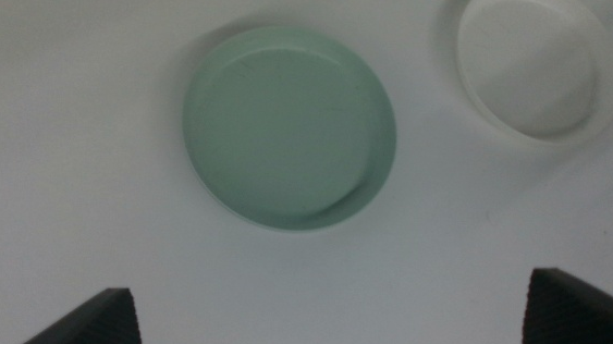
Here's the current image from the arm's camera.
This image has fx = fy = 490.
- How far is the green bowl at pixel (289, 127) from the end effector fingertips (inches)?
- 13.3 inches.
